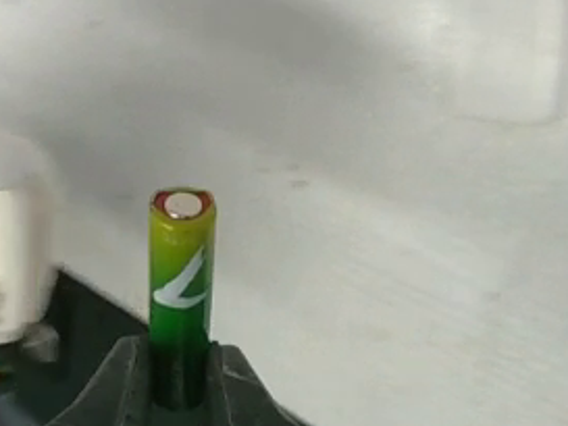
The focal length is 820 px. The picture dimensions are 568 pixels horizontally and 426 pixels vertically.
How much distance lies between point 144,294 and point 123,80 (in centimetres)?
10.9

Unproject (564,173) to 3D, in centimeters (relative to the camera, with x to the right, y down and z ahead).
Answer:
(8.4, -1.2, 25.8)

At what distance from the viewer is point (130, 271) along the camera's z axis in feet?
1.303

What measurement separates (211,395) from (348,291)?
20.7 centimetres

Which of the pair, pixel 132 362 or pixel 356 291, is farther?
pixel 356 291

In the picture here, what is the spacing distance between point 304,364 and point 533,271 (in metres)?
0.116

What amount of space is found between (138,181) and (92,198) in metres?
0.036

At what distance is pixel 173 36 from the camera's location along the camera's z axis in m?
0.323

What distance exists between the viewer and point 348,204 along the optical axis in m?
0.308

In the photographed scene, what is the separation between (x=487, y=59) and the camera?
0.841 ft

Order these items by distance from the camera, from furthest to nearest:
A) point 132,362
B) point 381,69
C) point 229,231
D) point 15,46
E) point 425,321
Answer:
point 15,46 → point 229,231 → point 425,321 → point 381,69 → point 132,362

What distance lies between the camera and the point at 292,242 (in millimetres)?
330

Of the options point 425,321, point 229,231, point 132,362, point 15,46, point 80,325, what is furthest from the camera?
point 80,325

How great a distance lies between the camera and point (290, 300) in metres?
0.343

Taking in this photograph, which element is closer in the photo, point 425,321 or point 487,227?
point 487,227

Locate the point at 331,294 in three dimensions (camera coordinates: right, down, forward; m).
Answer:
(0.018, 0.032, 0.329)

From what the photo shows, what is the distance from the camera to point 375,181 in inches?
11.68

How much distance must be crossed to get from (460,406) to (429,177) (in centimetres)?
9.2

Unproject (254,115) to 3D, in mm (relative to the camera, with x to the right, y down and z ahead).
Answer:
(-12, -37, 315)

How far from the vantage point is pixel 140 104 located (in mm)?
348

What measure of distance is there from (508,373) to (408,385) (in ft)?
0.140

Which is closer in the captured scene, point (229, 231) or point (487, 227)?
point (487, 227)

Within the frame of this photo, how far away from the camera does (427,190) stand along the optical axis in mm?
287
